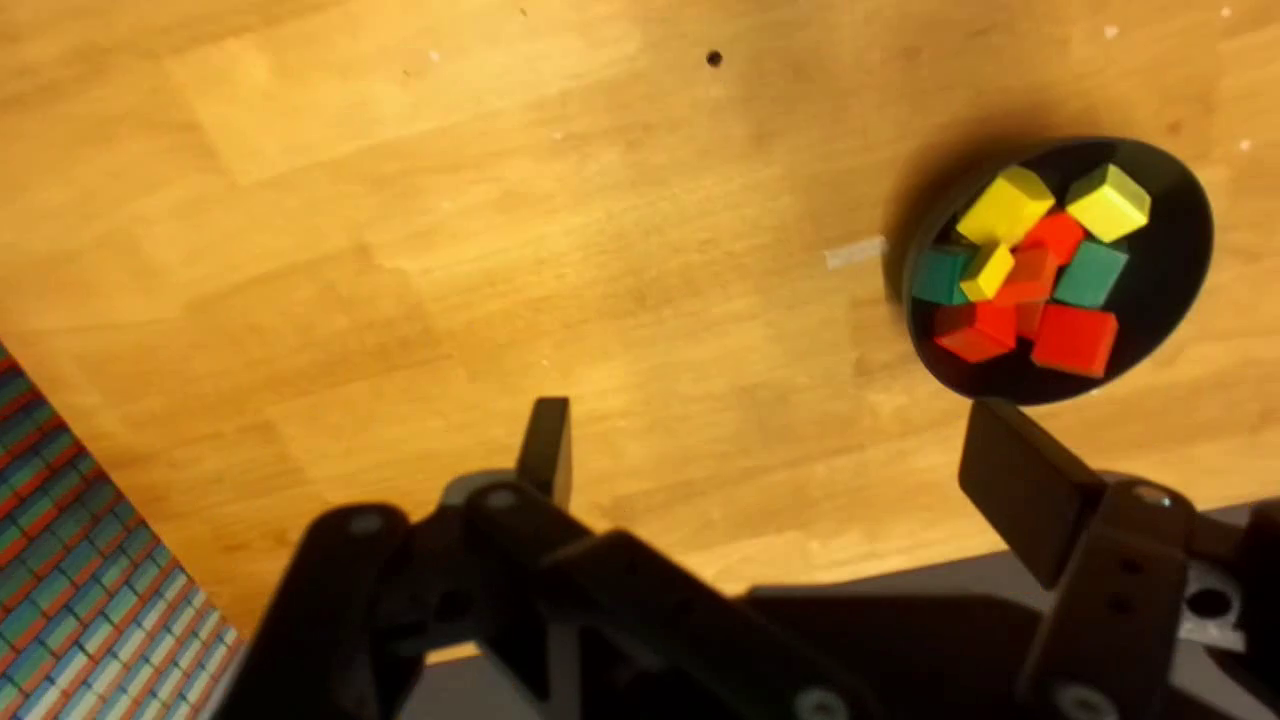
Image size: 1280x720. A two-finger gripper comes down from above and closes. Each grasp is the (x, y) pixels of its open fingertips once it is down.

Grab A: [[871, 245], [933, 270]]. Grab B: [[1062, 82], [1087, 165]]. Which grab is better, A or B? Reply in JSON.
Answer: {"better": "A", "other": "off_balance"}

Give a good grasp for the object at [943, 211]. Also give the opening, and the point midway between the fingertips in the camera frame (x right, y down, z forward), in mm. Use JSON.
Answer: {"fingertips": [[914, 188], [958, 216]], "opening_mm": 34, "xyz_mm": [175, -96, 438]}

